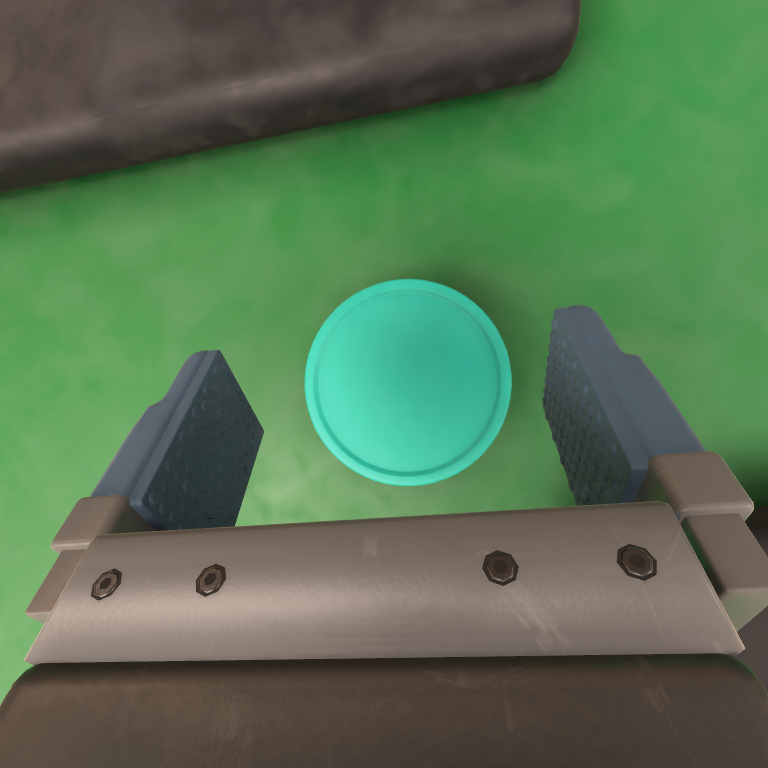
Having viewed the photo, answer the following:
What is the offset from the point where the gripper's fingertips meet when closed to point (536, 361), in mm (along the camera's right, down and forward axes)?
(92, -12, 127)

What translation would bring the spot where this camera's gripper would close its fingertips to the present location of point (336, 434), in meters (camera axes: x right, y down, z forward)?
(-0.026, 0.028, 0.085)

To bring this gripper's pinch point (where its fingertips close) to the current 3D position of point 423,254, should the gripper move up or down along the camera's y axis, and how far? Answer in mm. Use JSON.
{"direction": "up", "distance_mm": 82}

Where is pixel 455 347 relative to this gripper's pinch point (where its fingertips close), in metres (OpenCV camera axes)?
(0.034, -0.016, 0.078)

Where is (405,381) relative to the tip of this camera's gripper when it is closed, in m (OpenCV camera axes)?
(0.009, 0.001, 0.081)

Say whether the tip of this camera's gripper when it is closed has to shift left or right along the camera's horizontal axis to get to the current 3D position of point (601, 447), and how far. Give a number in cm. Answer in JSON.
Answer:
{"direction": "right", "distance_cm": 4.4}

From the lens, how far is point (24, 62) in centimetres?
26.2

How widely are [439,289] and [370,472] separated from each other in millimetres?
98

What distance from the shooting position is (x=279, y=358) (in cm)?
28.2

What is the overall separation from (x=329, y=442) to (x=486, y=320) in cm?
9.9

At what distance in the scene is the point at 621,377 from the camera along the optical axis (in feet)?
0.291

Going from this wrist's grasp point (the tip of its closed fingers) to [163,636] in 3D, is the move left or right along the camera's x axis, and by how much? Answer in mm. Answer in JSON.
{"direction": "left", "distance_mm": 32}

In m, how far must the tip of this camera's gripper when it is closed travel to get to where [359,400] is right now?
0.086

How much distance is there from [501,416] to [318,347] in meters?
0.098

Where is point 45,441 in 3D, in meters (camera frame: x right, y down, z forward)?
(-0.244, 0.041, 0.304)

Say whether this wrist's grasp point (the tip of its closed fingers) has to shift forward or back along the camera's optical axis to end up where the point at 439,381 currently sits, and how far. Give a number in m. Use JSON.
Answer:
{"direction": "forward", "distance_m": 0.079}

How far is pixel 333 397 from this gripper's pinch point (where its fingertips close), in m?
0.090

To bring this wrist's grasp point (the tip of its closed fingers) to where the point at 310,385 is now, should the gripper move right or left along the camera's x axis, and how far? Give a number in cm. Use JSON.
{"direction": "left", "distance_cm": 3.9}

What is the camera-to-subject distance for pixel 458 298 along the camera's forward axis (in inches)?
8.22

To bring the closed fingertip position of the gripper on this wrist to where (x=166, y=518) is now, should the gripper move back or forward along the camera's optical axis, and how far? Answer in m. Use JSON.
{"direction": "back", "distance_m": 0.037}
